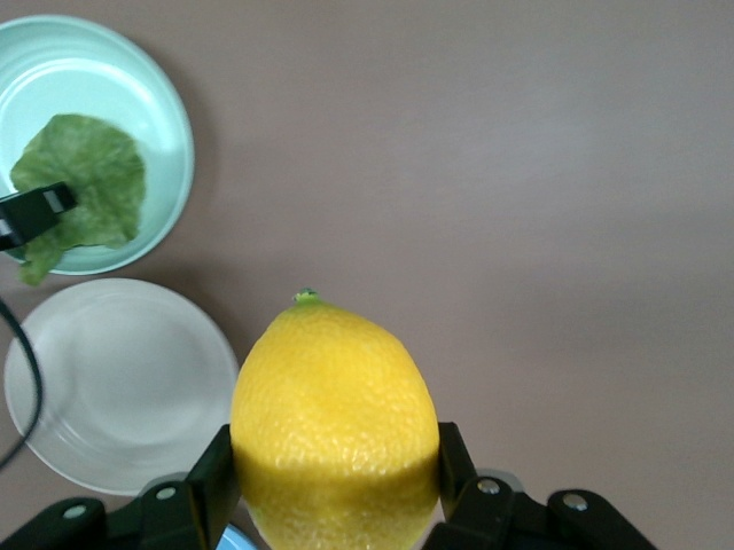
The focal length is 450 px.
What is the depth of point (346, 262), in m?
0.379
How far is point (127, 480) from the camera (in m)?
0.380
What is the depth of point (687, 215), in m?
0.385
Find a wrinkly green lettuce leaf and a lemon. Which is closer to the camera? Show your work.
Wrinkly green lettuce leaf: at (77, 149), depth ≈ 34.0 cm
Lemon: at (335, 424), depth ≈ 12.1 cm
Depths: 12.1 < 34.0
Closer to the camera: lemon
